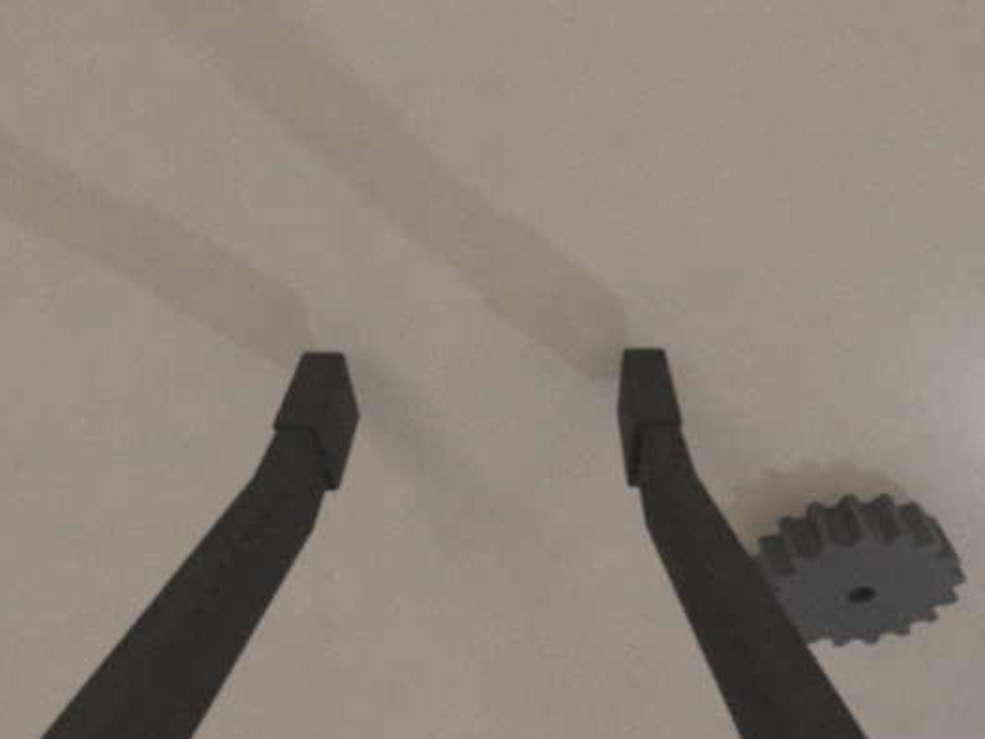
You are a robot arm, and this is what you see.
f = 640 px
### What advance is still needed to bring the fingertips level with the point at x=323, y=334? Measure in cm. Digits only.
0.7

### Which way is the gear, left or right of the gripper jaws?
right

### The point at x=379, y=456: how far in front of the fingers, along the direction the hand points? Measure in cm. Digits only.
0.5

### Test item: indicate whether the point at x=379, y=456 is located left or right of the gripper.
left

